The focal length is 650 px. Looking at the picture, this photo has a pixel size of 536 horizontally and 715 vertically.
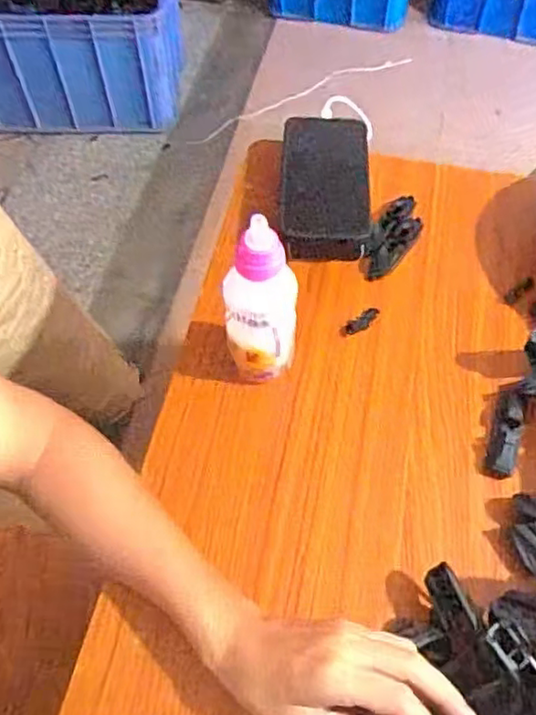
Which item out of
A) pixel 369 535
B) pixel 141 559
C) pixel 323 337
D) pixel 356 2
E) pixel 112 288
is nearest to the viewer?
pixel 141 559

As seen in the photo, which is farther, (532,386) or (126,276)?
(126,276)

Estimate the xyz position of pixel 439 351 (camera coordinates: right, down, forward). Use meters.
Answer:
(0.146, -0.006, 0.541)

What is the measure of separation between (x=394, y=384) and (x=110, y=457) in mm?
230

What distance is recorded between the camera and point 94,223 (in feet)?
5.09

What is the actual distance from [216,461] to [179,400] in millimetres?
58

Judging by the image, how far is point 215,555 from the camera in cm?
45.1

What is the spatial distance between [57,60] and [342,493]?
4.884 ft

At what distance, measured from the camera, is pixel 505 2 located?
1.99 meters

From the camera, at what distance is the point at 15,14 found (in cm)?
149.0

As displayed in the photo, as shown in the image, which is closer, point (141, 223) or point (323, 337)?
point (323, 337)

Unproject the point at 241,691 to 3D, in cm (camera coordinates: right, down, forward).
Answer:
(-1.4, 18.6, 36.8)

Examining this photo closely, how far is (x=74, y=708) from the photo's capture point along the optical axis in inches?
16.14

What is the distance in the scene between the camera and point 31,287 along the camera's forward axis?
882 millimetres

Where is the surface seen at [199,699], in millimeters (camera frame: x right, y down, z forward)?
(-41, 211, 407)

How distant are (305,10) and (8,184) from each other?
1.29m

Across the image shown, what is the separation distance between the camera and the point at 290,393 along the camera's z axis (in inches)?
20.61

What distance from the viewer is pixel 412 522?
18.43 inches

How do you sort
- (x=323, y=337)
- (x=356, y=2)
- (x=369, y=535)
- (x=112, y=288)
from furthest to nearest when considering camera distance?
(x=356, y=2)
(x=112, y=288)
(x=323, y=337)
(x=369, y=535)

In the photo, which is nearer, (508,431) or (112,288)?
(508,431)

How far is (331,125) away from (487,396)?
0.32 metres

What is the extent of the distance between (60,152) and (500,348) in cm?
140.3

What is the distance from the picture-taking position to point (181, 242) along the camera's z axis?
4.878 feet
